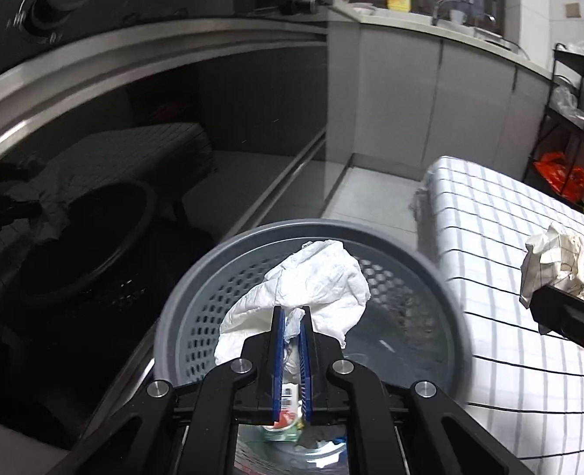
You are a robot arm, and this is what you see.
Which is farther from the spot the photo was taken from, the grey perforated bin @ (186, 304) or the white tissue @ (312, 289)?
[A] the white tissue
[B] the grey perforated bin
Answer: [B]
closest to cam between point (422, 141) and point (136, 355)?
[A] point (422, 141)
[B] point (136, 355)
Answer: [B]
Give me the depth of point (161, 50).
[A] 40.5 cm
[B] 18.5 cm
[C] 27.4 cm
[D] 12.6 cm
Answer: [B]
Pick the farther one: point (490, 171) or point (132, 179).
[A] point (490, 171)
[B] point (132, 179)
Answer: [A]
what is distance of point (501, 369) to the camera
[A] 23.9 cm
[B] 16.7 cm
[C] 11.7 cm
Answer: [B]
